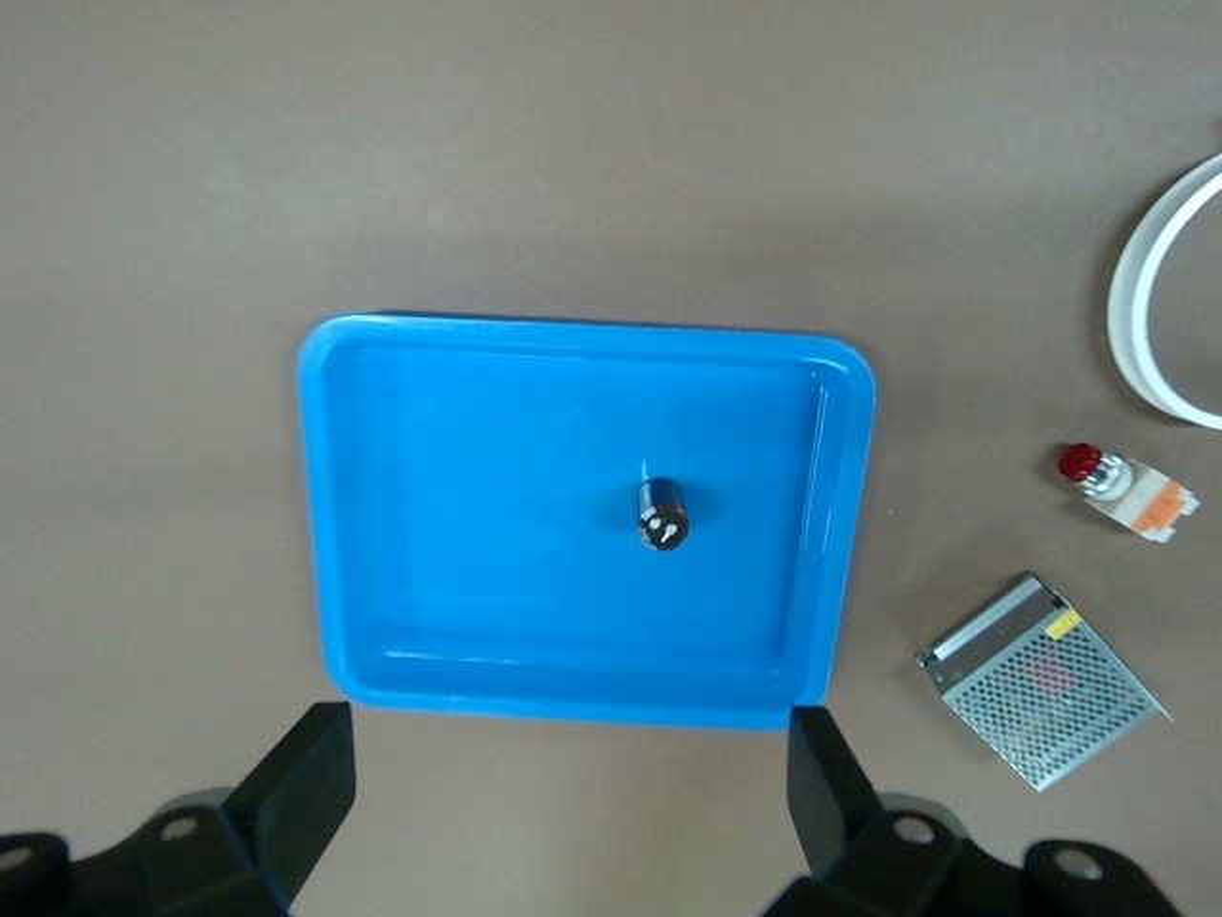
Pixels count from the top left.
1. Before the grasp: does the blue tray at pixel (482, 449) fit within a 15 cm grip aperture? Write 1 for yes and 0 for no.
0
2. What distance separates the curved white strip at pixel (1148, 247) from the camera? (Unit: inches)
16.0 in or so.
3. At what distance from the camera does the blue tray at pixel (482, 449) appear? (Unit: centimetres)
Depth: 46.7 cm.
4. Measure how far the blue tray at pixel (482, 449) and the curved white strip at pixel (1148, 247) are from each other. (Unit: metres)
Best guess: 0.401 m.
